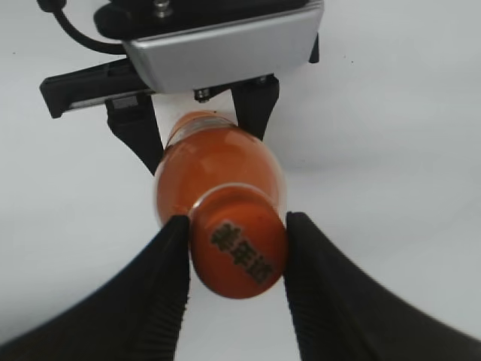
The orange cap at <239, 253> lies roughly 1.2 cm from the fingertips.
